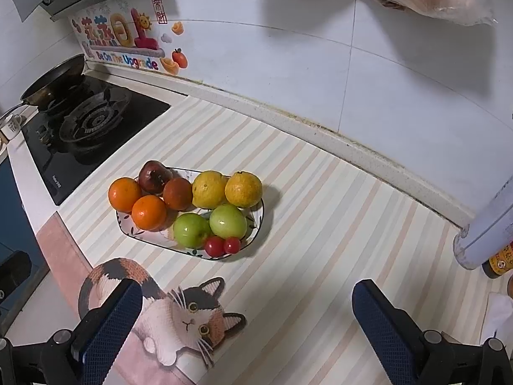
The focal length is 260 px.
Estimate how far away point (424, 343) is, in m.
0.06
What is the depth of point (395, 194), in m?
0.44
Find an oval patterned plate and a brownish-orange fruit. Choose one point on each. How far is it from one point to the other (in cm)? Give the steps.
Oval patterned plate: pixel (162, 237), depth ≈ 42.5 cm
Brownish-orange fruit: pixel (176, 194), depth ≈ 42.2 cm
Difference in the image plane ≈ 7.8 cm
Depth difference = 42.5 - 42.2 = 0.3 cm
Distance = √(difference in the image plane² + depth difference²) = √(7.8² + 0.3²) = 7.8 cm
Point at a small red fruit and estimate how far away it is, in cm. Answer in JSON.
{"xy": [214, 247], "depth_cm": 37.5}
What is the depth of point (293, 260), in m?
0.40
